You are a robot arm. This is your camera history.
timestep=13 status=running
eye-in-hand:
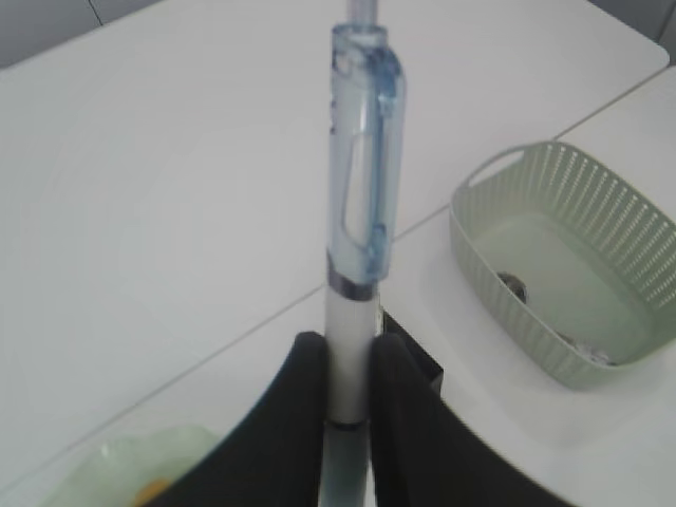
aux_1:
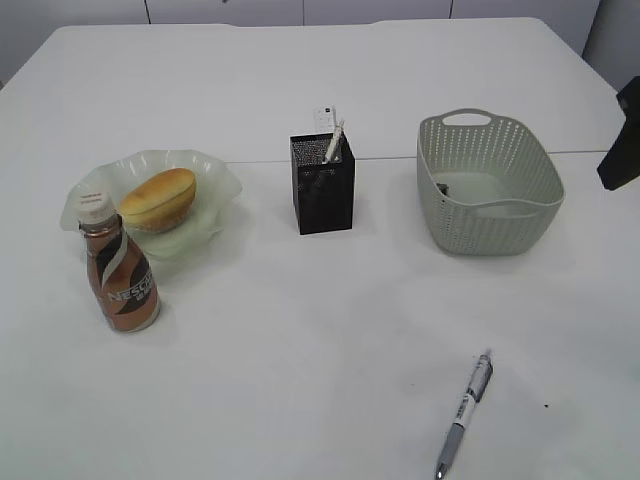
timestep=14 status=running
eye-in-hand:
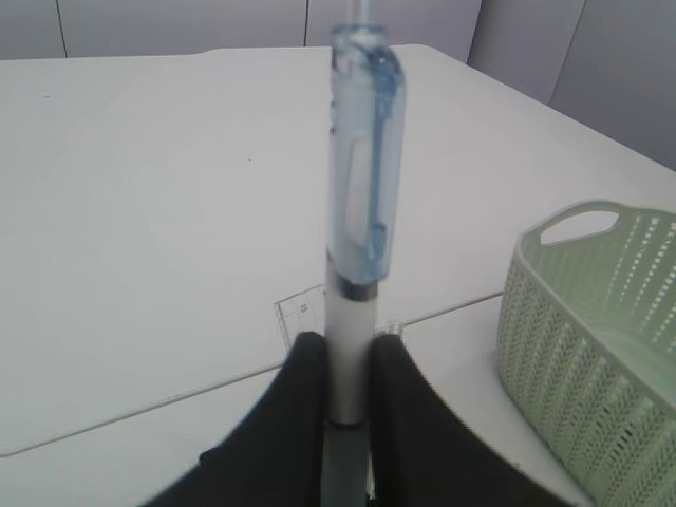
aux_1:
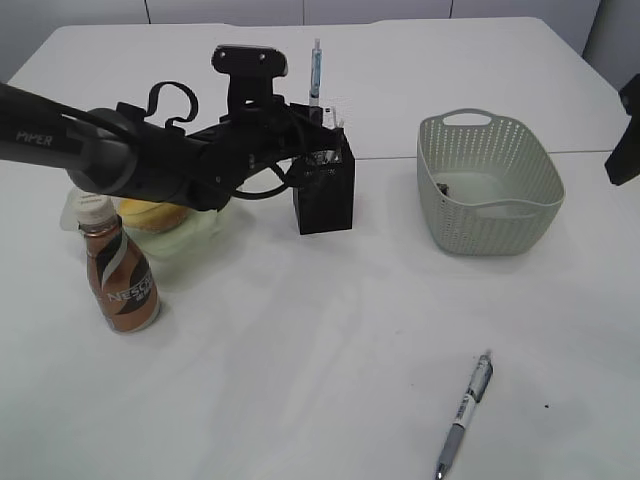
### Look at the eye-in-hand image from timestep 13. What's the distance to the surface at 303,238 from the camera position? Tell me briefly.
Roughly 58.3 cm from the viewpoint.

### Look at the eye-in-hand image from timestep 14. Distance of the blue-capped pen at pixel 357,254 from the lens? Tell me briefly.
Somewhere near 10.1 cm.

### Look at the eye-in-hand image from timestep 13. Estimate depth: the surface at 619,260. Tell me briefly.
Roughly 51.2 cm from the viewpoint.

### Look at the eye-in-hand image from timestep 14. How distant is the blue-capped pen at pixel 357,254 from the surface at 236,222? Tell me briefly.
Around 33.7 cm, point to point.

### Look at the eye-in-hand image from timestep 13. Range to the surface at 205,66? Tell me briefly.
Depth: 76.0 cm.

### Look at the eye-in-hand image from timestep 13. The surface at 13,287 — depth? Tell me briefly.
58.2 cm from the camera.

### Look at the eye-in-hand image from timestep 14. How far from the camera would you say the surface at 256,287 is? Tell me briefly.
Its depth is about 36.2 cm.

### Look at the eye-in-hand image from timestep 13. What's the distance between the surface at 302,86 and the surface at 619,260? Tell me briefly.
Approximately 44.8 cm.

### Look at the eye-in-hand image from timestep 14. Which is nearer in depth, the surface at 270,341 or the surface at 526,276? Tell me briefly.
The surface at 526,276, I think.

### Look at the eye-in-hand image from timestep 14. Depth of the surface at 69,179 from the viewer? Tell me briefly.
It's roughly 44.9 cm from the lens.

